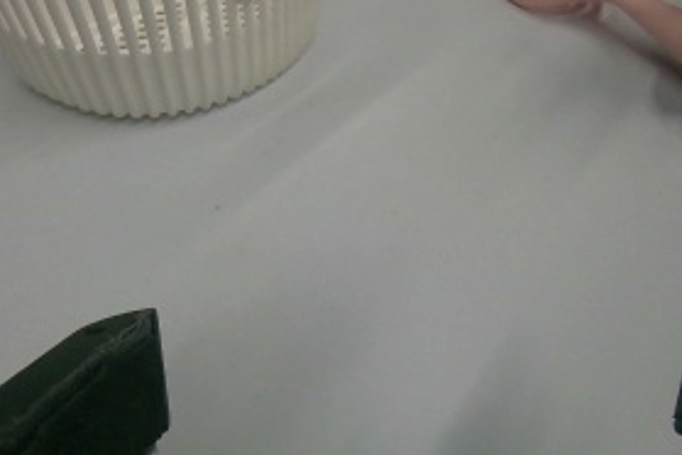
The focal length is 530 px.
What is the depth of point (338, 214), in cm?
20.4
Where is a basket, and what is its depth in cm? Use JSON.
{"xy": [128, 57], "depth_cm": 19.8}
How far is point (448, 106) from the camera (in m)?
0.254
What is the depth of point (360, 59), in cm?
27.3
